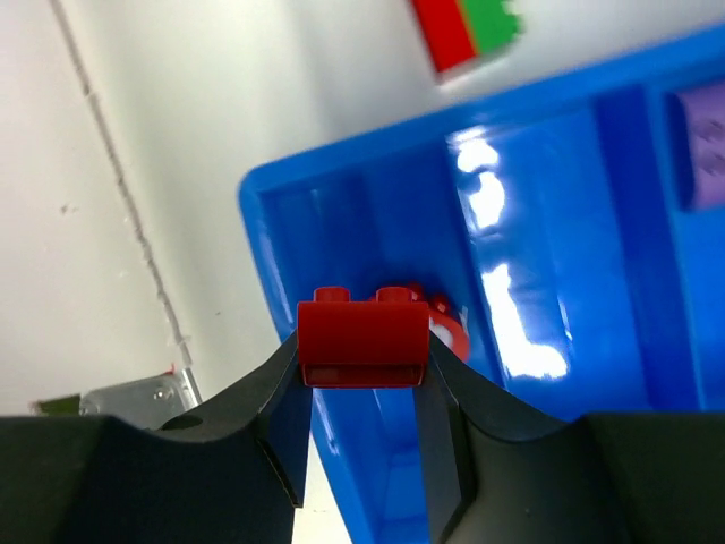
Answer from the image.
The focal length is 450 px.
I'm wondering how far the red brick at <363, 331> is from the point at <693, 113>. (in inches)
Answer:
About 8.1 inches
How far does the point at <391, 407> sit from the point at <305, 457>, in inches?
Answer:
About 6.7 inches
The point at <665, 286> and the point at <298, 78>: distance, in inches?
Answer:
About 8.8 inches
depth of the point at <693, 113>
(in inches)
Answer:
About 8.3 inches
